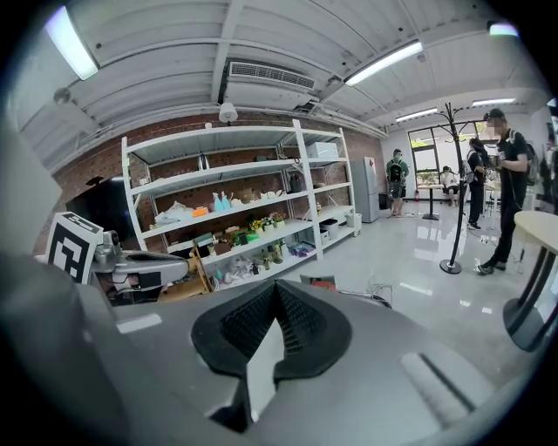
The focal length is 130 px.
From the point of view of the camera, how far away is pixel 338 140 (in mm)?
2636

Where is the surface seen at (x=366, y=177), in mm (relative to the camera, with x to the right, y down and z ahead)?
(1862, -951, 2357)

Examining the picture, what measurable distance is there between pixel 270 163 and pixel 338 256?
1.532 m

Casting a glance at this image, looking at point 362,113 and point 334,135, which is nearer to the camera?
point 334,135

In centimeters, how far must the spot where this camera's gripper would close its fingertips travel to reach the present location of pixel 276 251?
166.8

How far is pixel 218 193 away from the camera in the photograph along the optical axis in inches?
67.66

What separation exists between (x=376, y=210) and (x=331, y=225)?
5.762 ft

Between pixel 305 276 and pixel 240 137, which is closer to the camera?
pixel 305 276

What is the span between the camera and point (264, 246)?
2.008 m

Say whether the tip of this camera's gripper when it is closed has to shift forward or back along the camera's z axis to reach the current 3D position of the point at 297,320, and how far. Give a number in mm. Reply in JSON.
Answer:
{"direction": "back", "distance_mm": 24}

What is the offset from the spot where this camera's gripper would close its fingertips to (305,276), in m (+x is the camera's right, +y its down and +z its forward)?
(0.224, 0.355, 0.842)

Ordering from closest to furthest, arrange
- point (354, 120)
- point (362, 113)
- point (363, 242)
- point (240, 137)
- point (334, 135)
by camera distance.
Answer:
point (240, 137) < point (334, 135) < point (363, 242) < point (354, 120) < point (362, 113)

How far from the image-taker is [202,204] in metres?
1.646

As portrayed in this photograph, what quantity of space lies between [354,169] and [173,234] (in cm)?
350.5

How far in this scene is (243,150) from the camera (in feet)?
5.808

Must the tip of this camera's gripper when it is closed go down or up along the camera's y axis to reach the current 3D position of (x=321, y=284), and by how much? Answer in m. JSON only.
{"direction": "down", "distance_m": 0.347}

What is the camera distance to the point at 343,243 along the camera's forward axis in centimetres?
209.4

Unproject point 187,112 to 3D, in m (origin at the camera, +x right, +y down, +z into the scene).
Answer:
(-1.241, -1.523, 1.286)

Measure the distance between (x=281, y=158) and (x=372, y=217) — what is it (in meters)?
2.370

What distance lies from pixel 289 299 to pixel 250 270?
154.4cm

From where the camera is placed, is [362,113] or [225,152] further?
[362,113]

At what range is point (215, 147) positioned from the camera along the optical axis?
146.0 centimetres

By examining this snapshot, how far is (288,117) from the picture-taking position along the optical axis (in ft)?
6.698

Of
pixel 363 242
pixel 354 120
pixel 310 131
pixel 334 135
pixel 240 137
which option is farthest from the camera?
pixel 354 120

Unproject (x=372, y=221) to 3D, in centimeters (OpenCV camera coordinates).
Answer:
(221.8, -2.9, 266.9)

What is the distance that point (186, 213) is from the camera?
127.2 centimetres

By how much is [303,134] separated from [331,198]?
1.342 metres
